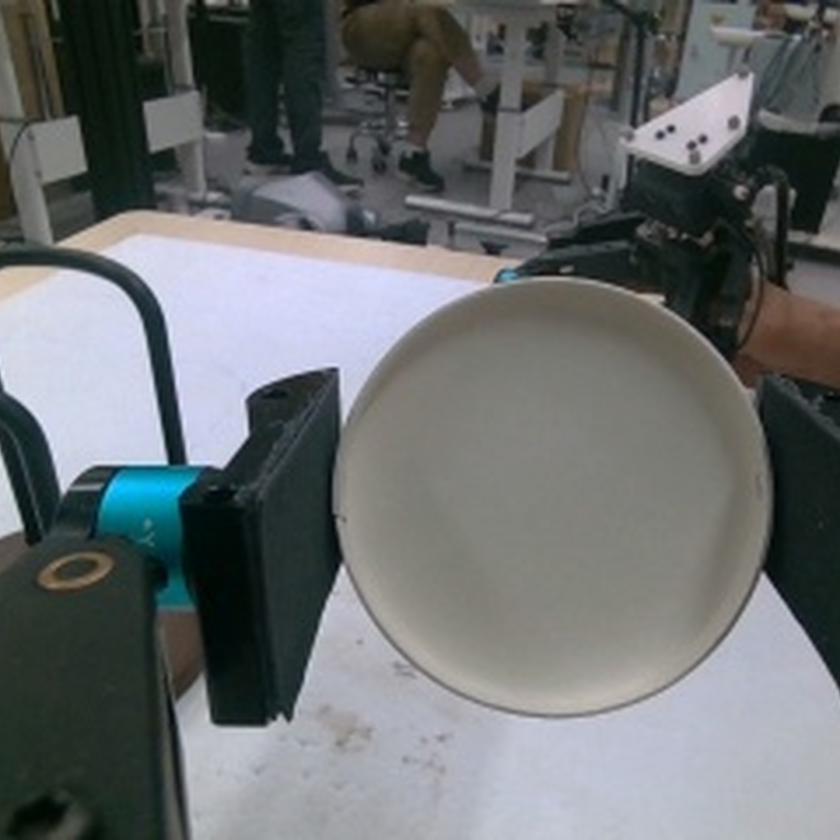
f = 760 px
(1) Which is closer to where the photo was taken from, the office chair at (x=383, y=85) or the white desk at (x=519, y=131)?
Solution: The white desk
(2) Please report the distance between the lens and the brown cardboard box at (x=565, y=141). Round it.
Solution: 130 in
